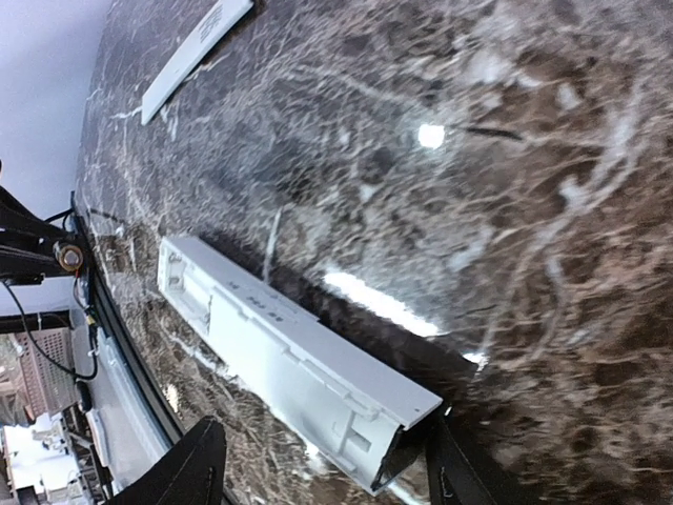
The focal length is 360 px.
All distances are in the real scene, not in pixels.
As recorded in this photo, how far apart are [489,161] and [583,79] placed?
33 mm

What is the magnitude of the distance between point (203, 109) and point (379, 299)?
147mm

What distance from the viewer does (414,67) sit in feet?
0.314

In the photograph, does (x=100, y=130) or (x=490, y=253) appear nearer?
(x=490, y=253)

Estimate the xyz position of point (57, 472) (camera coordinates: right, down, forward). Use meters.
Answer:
(-2.583, 2.101, 2.339)

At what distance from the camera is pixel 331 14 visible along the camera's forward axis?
0.116m

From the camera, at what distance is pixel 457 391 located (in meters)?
0.092

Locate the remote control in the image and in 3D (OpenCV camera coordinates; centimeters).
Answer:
(284, 351), at (-1.3, 2.9, 10.5)

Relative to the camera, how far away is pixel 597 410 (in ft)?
0.212

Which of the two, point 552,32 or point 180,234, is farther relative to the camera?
point 180,234

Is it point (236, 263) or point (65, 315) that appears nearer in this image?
point (236, 263)

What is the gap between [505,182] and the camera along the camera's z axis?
81mm

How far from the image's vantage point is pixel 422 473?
0.099m

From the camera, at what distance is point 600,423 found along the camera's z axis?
0.209ft

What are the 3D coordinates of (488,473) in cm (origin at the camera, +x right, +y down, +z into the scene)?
(3.4, 4.7, 6.2)

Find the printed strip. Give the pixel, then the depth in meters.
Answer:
(195, 48), 0.183 meters

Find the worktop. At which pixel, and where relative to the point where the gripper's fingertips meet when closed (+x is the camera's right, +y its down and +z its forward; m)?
(526, 158), offset (0.048, -0.075, -0.017)

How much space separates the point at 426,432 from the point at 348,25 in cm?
13.6

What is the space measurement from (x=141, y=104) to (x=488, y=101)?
11.25 inches

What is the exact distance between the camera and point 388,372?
97 millimetres
